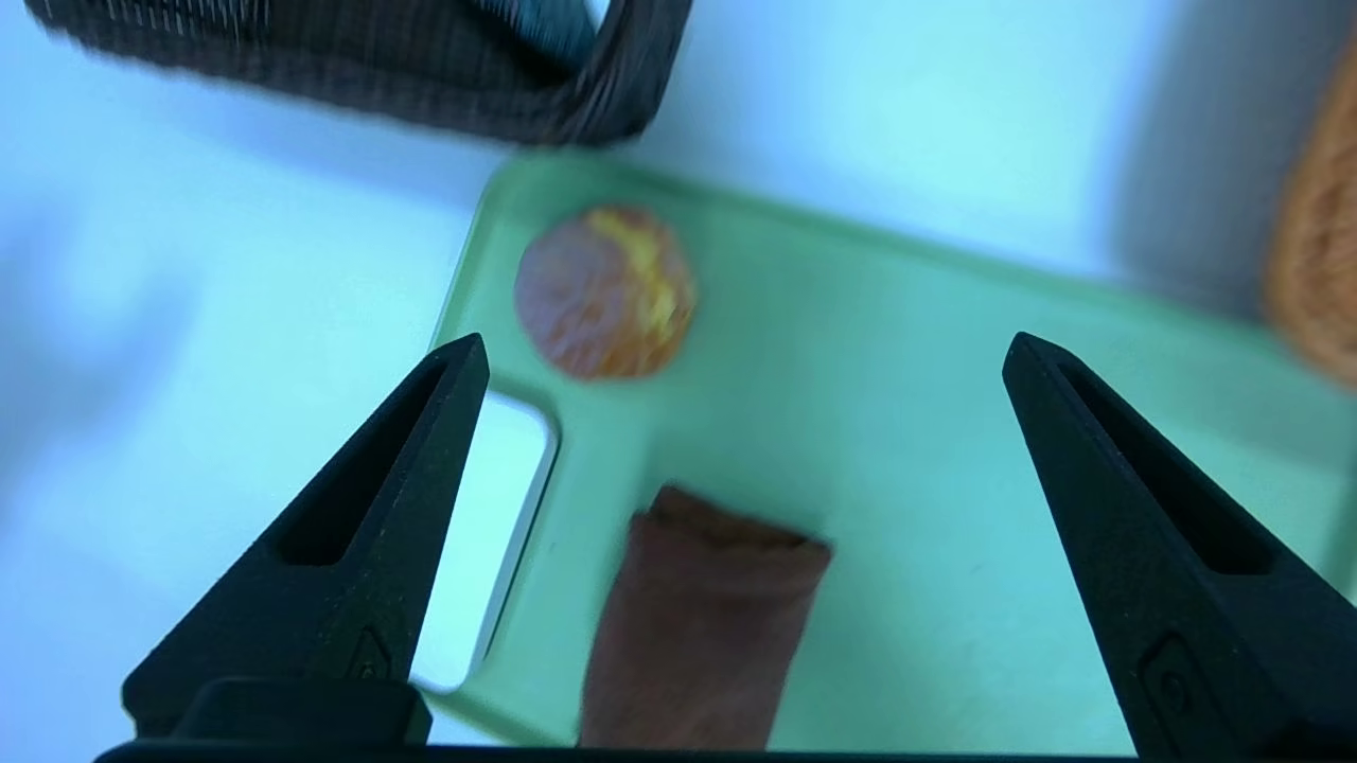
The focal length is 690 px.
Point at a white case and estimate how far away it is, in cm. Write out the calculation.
Pixel: (483, 530)
Opposite edges: (443, 693), (526, 403)
Apparent size = √((526 − 443)² + (693 − 403)²) = 302 px
True size ≈ 13.3 cm
Distance = focal length × true size ÷ apparent size = 690 × 13.3 ÷ 302 = 30.4 cm
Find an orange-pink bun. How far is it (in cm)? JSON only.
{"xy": [605, 291], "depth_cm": 27.4}
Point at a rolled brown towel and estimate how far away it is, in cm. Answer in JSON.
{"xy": [699, 626], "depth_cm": 24.1}
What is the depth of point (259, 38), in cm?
38.3
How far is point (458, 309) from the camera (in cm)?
34.9
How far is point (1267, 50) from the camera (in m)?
0.288
